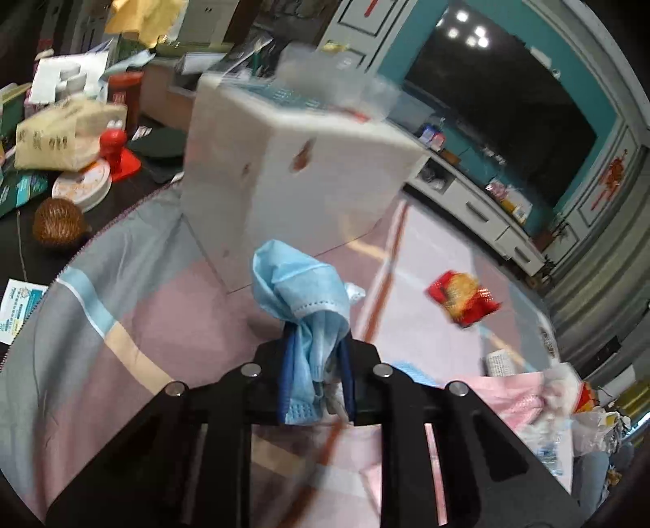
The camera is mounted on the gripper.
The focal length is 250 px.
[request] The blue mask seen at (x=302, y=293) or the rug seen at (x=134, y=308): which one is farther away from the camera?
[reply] the rug
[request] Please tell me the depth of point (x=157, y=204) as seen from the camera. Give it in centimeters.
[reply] approx. 17.0 centimeters
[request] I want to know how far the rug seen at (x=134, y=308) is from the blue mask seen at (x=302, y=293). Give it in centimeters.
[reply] approx. 10.9 centimeters
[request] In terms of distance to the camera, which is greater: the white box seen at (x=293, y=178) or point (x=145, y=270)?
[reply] point (x=145, y=270)
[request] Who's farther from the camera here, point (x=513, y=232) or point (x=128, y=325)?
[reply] point (x=513, y=232)
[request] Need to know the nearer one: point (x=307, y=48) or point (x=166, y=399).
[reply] point (x=166, y=399)
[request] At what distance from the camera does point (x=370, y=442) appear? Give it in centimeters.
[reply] approx. 12.5 centimeters
